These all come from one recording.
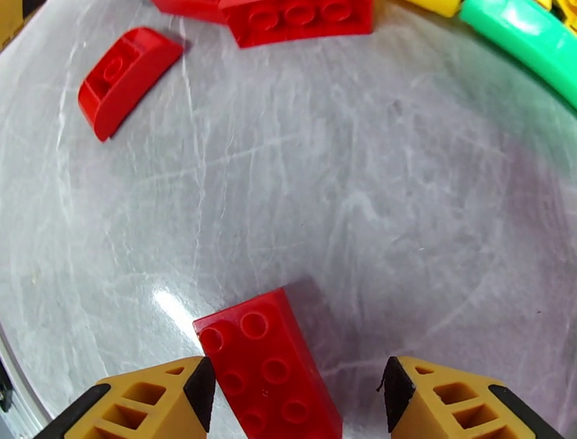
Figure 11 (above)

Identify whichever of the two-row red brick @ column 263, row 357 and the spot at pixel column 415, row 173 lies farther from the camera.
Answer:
The spot at pixel column 415, row 173
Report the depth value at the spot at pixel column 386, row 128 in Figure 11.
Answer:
4.5 inches
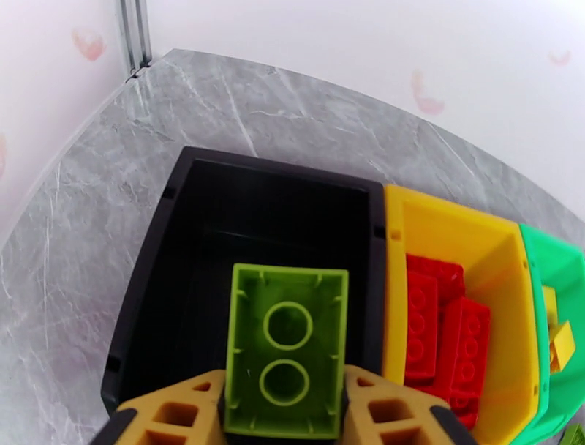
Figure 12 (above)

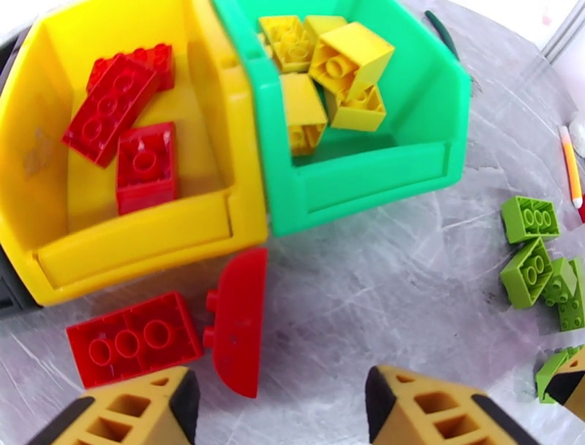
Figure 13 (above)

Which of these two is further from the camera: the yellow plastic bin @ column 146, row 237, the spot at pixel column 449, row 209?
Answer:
The spot at pixel column 449, row 209
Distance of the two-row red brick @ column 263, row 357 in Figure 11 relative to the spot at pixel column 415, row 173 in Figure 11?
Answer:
3.4 inches
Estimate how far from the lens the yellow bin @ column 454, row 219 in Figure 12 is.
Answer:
6.8 inches
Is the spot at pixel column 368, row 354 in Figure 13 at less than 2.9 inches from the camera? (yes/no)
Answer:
No
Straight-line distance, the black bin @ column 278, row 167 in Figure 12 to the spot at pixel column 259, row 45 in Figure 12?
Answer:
10.3 inches
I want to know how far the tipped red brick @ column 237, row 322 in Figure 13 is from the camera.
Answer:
4.7 inches
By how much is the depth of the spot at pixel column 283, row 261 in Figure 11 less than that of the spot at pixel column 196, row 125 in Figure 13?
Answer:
2.5 inches
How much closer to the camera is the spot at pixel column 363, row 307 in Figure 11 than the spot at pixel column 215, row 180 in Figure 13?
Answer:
2.4 inches
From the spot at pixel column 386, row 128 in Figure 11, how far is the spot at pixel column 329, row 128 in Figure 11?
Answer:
0.9 inches
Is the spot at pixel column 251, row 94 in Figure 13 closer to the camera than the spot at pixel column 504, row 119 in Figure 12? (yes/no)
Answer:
Yes
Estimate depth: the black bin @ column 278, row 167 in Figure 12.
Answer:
6.6 inches
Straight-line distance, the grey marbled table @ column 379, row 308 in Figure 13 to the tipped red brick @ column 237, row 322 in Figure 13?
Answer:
3.2 inches
